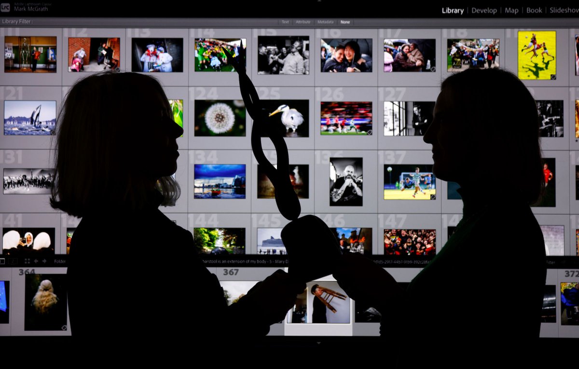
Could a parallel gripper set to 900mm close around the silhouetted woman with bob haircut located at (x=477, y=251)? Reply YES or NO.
YES
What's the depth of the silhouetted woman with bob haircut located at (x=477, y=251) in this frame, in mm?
Roughly 1175mm
